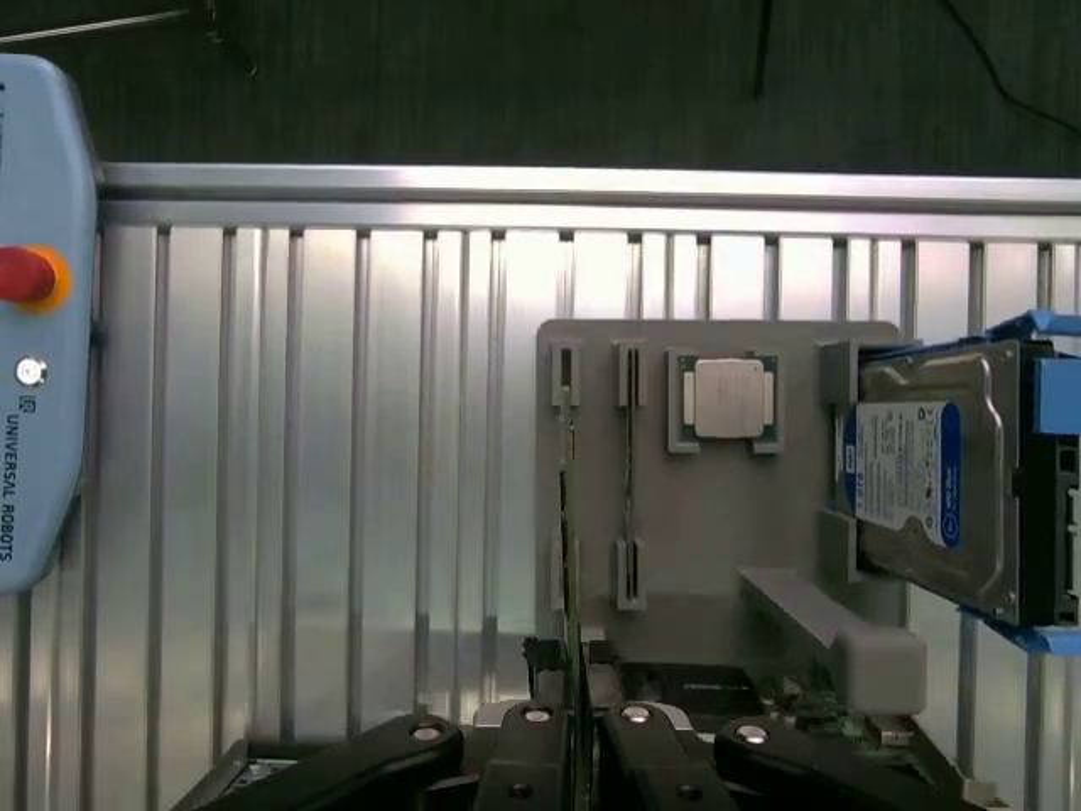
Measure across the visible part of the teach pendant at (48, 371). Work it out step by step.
Physical size ≈ 27.5 cm
Edges: (48, 63), (48, 565)
Size in the image = 565 − 63 = 502 px
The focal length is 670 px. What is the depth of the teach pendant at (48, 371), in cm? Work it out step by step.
Distance from the camera = focal length × physical size / size in the image = 670 × 27.5 / 502 = 36.7 cm
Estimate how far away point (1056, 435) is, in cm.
22.9
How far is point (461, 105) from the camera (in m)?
1.22
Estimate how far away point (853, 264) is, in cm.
38.4
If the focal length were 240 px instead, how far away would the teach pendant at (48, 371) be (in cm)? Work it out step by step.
Distance from the camera = focal length × physical size / size in the image = 240 × 27.5 / 502 = 13.1 cm
